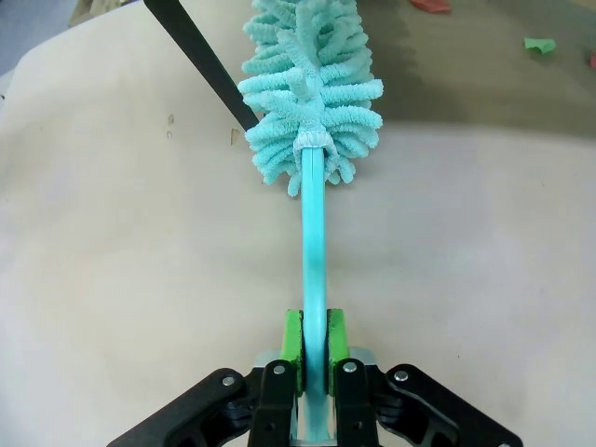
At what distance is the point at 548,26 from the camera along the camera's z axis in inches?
8.25

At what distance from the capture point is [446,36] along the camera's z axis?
0.745ft

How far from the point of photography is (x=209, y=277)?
0.763ft

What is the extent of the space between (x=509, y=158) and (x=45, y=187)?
1.372 ft

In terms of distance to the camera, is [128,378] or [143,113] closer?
[128,378]

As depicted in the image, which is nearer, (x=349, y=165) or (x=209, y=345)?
(x=349, y=165)

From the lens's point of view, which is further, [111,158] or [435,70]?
[111,158]

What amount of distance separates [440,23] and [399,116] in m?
0.106

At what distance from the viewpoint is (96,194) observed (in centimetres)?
26.0

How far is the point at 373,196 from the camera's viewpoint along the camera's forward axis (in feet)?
0.724

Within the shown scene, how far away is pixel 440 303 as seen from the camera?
0.204 meters

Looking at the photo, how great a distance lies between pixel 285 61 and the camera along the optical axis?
0.135 metres

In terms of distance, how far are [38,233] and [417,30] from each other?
401mm

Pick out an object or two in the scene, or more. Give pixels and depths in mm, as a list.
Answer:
- black frame leg (200, 65): 130 mm

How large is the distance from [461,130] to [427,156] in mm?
35

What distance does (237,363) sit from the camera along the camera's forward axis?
0.222m

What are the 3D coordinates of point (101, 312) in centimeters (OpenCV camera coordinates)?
(-16.5, 6.9, 24.6)

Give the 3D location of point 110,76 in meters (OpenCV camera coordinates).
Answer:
(-0.187, -0.155, 0.277)
